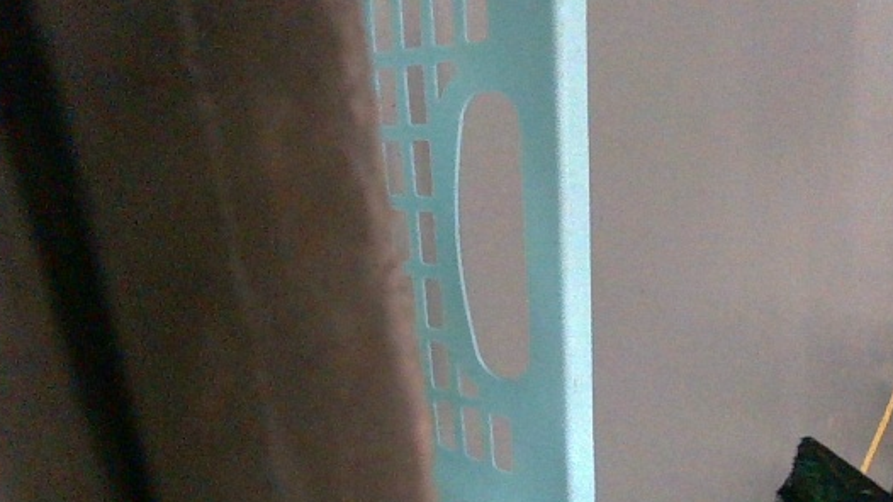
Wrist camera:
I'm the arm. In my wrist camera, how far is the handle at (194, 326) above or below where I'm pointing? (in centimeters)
Up by 3.2 cm.
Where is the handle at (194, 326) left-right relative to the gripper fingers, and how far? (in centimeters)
Left by 4.4 cm.
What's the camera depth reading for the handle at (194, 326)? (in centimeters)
7.3 cm.
